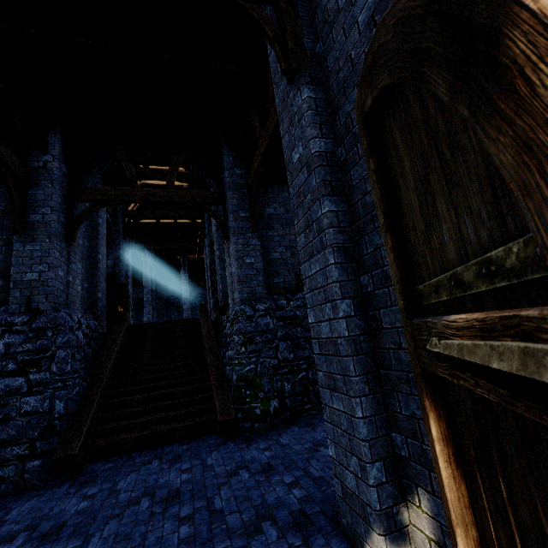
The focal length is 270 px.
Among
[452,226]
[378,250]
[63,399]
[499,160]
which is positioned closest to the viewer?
[499,160]

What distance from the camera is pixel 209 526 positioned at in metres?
3.37

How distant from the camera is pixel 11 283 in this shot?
6309mm

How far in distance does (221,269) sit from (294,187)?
8.52 metres

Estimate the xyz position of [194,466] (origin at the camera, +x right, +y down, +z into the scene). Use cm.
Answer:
(-147, 356, 508)

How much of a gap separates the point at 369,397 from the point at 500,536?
1704mm

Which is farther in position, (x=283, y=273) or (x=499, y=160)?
(x=283, y=273)

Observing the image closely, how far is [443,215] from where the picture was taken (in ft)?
3.16

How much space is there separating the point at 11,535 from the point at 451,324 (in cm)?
603

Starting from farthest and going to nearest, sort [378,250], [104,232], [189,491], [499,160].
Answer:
[104,232], [189,491], [378,250], [499,160]

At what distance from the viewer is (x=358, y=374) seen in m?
2.65

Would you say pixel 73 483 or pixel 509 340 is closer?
pixel 509 340

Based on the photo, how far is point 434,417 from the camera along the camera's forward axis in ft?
4.18

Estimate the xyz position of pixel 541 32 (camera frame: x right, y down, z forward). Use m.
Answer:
(0.38, -0.34, 0.39)

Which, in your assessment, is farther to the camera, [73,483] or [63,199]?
[63,199]

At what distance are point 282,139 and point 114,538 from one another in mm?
5645

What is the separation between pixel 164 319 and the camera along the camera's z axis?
29.5 metres

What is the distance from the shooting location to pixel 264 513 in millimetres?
3475

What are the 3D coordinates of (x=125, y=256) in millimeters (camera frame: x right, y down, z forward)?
(-8827, -1043, 16281)

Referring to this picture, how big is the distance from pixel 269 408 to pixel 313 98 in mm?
6430

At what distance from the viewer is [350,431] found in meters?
2.71

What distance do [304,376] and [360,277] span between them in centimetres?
525

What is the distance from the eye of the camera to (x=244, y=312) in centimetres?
760
